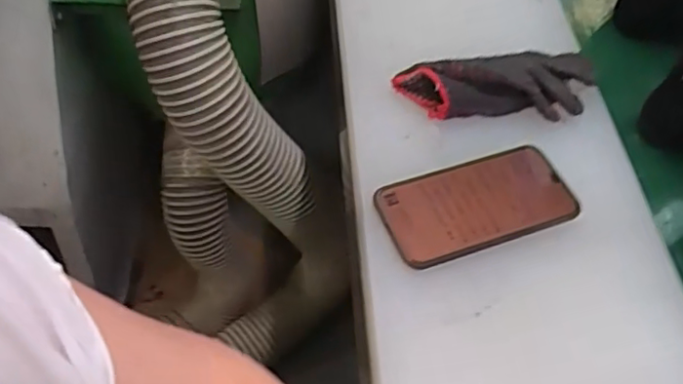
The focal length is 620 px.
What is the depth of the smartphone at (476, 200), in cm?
49.9
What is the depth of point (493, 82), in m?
0.557
